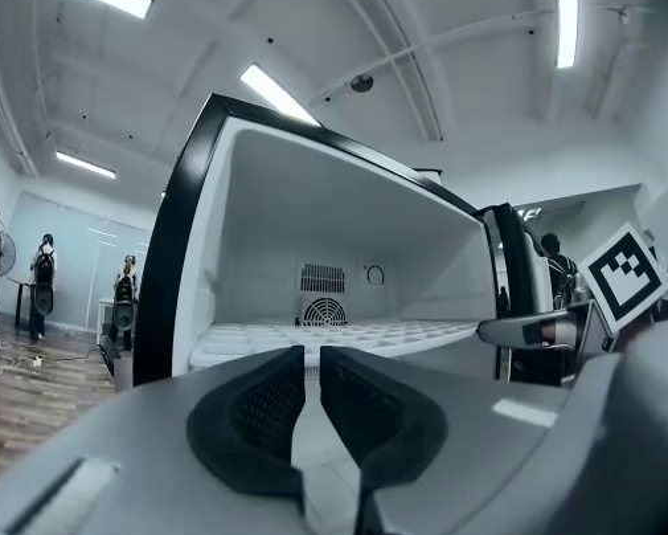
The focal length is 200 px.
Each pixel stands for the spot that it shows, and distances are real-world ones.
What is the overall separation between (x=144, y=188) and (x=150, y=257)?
15.607 feet

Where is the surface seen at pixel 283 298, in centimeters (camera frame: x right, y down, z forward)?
(-8.1, 5.1, 31.6)

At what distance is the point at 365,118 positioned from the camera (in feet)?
7.46

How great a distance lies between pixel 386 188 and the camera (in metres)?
0.20

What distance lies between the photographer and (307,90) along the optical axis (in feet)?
6.15

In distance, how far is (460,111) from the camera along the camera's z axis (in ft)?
6.23

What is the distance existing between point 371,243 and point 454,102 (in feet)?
9.15

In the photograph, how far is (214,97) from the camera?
0.343 feet

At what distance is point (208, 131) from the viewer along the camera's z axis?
10.1cm

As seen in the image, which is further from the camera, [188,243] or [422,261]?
[422,261]

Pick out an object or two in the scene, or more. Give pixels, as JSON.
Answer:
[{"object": "shelf", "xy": [270, 339]}]

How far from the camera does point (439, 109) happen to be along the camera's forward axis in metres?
1.90

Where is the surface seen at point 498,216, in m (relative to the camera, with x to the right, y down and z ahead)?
(0.266, -0.077, 0.271)

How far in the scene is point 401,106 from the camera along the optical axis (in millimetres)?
2057

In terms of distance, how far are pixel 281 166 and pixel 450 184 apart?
2.81 m

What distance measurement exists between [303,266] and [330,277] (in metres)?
0.05

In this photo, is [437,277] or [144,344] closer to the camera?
[144,344]

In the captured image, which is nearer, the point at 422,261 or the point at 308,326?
the point at 308,326
